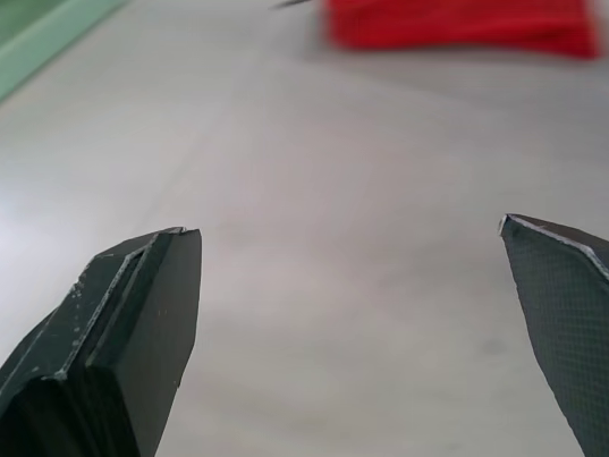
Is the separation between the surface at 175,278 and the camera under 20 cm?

Yep

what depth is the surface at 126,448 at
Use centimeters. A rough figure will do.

6 cm

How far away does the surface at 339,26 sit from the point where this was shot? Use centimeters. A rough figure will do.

32 cm

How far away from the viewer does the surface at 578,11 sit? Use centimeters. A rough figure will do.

31 cm

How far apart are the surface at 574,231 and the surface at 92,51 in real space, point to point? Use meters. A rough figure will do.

0.37 m

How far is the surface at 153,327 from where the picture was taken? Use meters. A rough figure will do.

0.07 m

